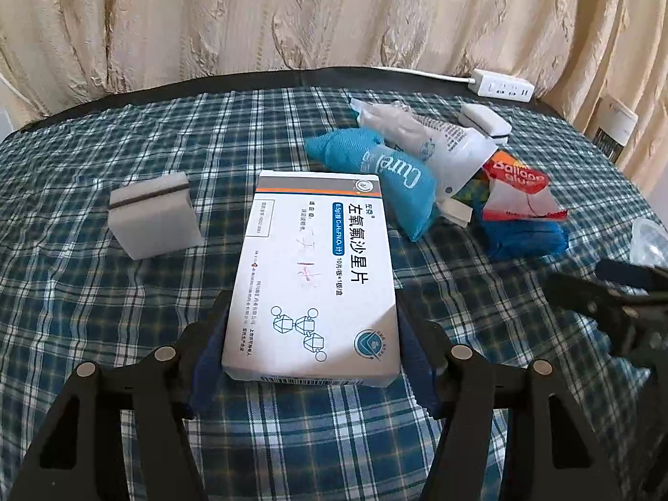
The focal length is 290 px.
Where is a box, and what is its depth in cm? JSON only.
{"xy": [312, 312], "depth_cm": 10.4}
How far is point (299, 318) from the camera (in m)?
0.102
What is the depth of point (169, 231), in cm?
16.2
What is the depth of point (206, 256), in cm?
17.8
